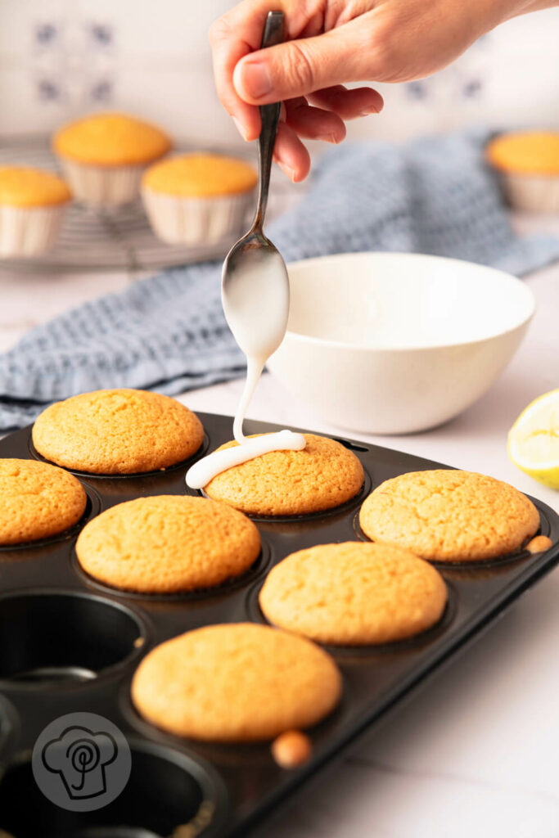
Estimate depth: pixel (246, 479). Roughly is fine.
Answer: Approximately 57 centimetres.
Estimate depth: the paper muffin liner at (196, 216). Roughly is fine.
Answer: Approximately 97 centimetres.
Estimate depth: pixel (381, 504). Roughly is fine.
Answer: Approximately 56 centimetres.
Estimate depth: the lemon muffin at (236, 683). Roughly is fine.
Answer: Approximately 46 centimetres.
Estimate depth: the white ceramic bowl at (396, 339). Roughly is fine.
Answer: Approximately 74 centimetres.
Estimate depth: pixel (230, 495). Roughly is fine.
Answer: Approximately 57 centimetres.
